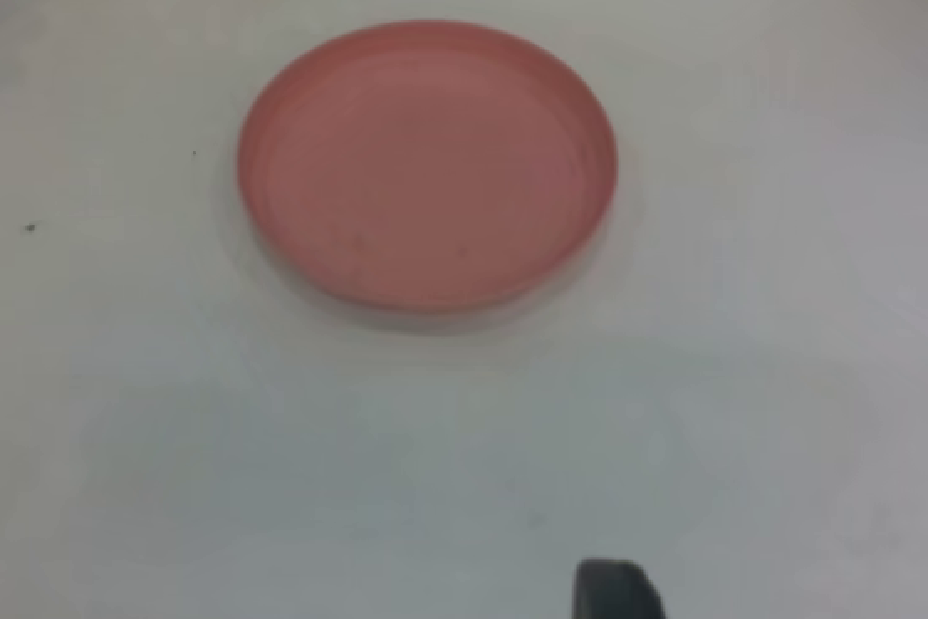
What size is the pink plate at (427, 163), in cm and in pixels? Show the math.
True size ≈ 20.3 cm
Opposite edges: (239, 166), (615, 166)
Size in pixels = 615 - 239 = 376 px
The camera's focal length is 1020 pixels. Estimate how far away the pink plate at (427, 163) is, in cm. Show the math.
Distance from the camera = focal length · true size / size in pixels = 1020 · 20.3 / 376 = 55.1 cm
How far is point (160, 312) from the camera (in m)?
0.53
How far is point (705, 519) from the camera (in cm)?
45.9
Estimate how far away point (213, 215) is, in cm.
55.7
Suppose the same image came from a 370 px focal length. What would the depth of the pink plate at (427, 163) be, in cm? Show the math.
Distance from the camera = focal length · true size / size in pixels = 370 · 20.3 / 376 = 20.0 cm
